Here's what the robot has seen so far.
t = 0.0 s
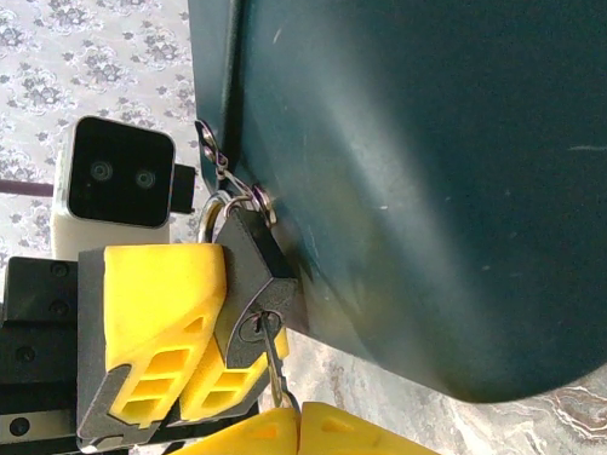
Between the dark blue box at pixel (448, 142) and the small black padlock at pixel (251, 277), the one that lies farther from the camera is the small black padlock.
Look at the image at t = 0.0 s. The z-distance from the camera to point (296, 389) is 42.1 cm.
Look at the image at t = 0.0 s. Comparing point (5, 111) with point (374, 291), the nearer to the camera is point (374, 291).
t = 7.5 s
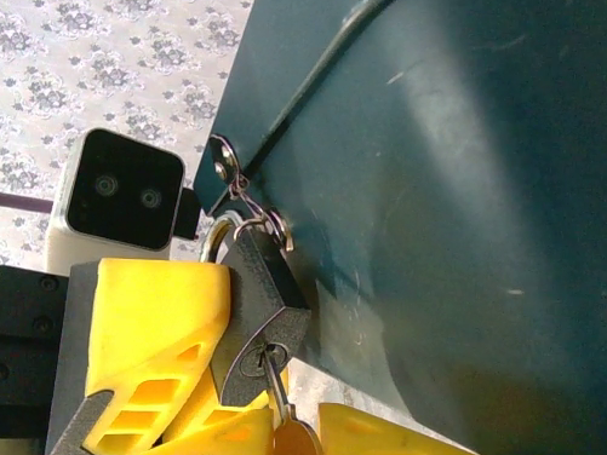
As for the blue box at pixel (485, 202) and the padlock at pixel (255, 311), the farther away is the padlock.
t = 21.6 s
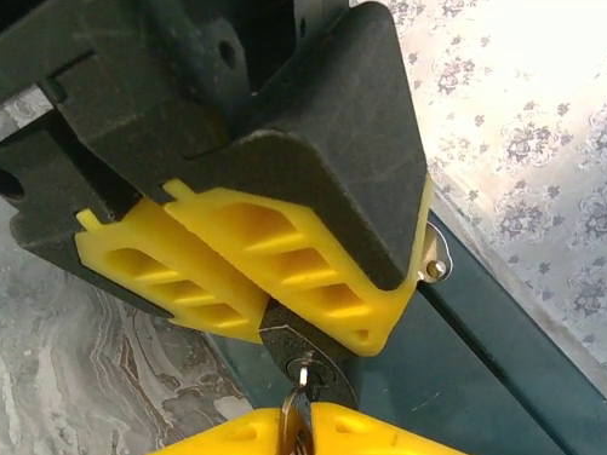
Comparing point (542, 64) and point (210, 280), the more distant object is point (542, 64).
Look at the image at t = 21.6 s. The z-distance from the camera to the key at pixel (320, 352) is 9.5 cm.
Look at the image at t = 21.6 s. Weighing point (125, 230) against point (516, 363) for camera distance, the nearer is point (125, 230).
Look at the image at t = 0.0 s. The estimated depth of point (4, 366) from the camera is 15.0 cm.
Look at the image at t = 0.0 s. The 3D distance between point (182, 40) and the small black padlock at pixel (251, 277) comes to 66.9 cm.
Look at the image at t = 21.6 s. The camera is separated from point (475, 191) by 57.5 cm.
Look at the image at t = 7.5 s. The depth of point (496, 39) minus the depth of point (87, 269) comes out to -7.6 cm.
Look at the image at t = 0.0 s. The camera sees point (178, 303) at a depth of 11.7 cm.
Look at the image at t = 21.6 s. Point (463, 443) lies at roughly 12.3 cm from the camera.
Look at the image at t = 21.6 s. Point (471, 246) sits 50.9 cm from the camera.
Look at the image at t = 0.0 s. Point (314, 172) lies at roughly 7.6 cm from the camera.
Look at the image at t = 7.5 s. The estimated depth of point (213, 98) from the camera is 69.8 cm.
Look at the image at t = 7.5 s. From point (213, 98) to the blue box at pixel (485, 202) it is 68.7 cm.
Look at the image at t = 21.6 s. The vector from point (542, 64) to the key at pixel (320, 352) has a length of 53.3 cm.
